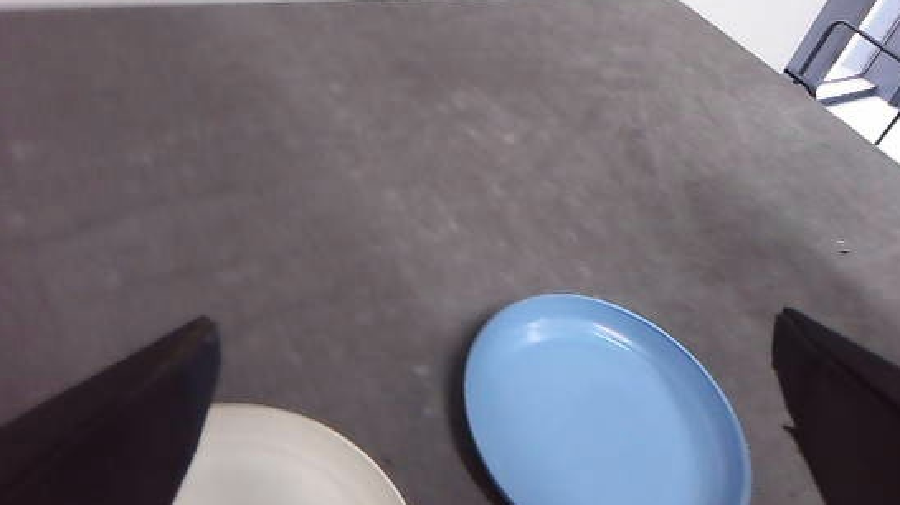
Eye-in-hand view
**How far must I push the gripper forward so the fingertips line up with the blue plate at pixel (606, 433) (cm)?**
~30.3 cm

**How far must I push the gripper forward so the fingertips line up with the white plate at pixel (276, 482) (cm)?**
~21.8 cm

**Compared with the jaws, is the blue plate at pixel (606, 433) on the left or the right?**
Right

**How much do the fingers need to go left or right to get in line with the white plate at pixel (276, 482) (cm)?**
12.3 cm left

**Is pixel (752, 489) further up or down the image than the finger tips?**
Down

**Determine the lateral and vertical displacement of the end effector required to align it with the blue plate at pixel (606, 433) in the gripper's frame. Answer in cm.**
7.1 cm right, 28.2 cm down

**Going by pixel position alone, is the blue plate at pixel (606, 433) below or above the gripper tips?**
Below

